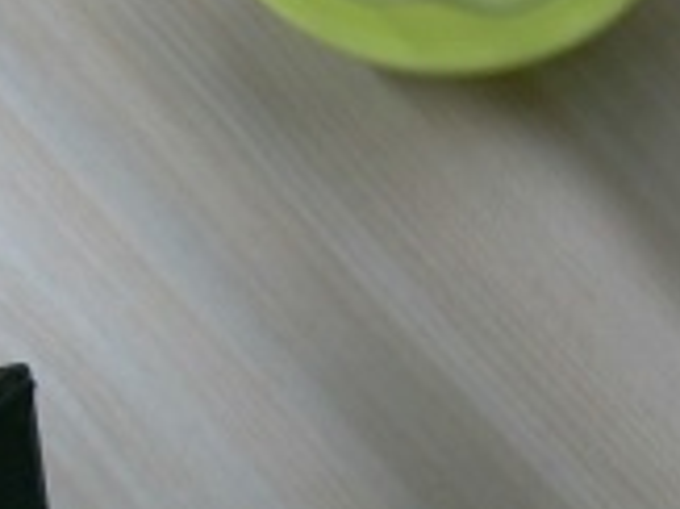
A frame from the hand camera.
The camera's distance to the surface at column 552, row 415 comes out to 17.4 cm.
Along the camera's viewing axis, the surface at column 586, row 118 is 17.9 cm out.
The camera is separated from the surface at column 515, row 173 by 17.9 cm.
